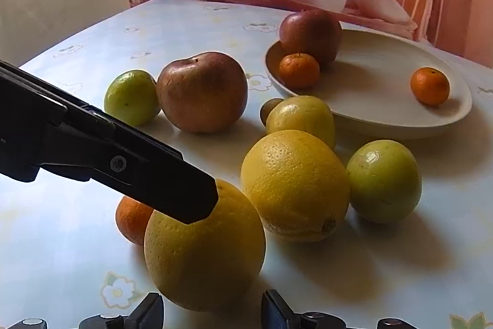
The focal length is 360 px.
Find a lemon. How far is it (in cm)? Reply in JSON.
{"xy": [293, 177], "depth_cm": 15.9}
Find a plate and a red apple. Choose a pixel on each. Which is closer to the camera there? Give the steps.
Plate: pixel (366, 91), depth ≈ 28.4 cm
Red apple: pixel (201, 91), depth ≈ 22.9 cm
Compare the depths: 22.9 < 28.4
Closer: red apple
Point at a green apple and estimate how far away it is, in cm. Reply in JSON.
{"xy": [382, 170], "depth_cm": 16.6}
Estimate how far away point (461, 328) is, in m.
0.144
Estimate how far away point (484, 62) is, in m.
0.413
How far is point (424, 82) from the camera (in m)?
0.252
